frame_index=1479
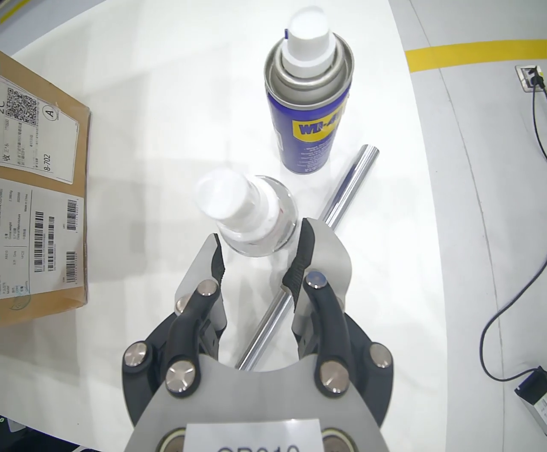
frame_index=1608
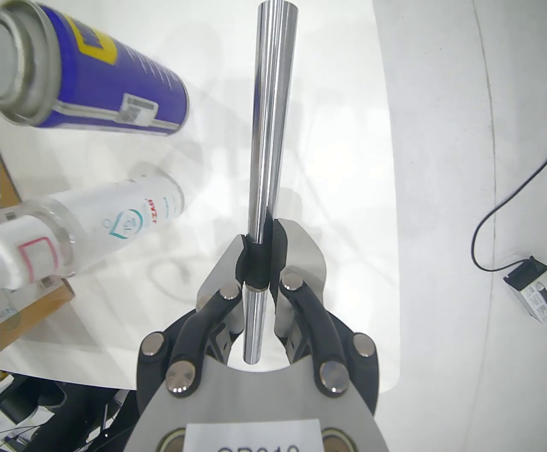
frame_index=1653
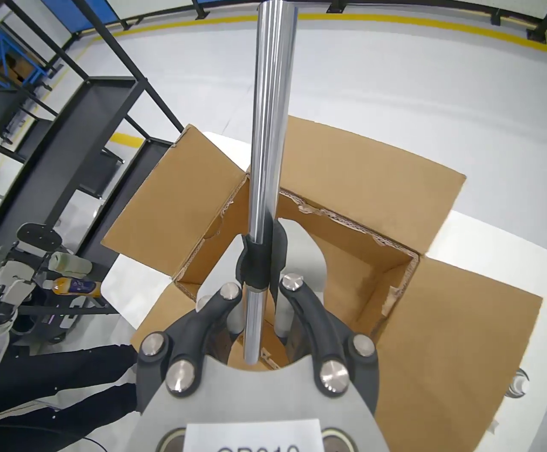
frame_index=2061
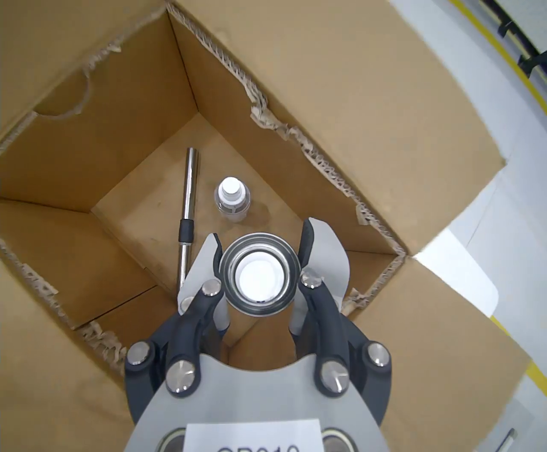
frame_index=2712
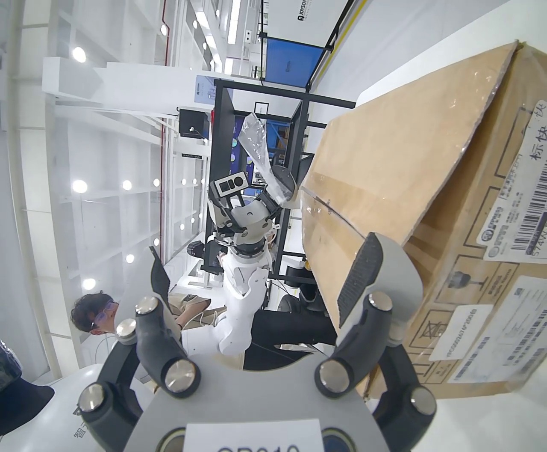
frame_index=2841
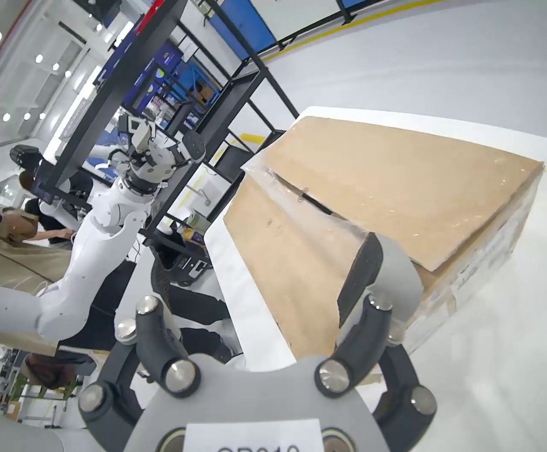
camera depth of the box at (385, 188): 18.9cm.
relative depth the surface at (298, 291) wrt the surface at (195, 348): -63.1cm.
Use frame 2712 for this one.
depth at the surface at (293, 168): 84.0cm.
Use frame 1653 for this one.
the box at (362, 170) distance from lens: 29.8cm.
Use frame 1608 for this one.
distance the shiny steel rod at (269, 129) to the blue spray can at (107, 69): 7.2cm.
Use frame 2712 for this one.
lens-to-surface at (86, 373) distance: 37.7cm.
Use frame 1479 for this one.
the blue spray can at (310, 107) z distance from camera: 9.9cm.
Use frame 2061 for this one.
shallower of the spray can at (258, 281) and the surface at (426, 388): The spray can at (258, 281).
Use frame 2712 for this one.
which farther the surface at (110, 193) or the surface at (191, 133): The surface at (110, 193).
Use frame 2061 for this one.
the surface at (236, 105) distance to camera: 19.6cm.
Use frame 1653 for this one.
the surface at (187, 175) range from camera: 32.4cm.
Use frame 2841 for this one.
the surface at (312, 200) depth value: 24.3cm.
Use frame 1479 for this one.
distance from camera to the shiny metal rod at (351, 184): 17.6cm.
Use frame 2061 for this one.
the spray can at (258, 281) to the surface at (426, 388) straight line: 16.2cm.
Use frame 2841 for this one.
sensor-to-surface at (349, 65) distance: 174.6cm.
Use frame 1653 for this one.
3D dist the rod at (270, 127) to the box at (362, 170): 26.0cm.
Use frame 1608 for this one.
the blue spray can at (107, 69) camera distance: 7.9cm.
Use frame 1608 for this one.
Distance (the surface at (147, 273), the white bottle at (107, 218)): 12.6cm.
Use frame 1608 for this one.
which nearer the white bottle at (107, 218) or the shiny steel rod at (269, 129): The shiny steel rod.
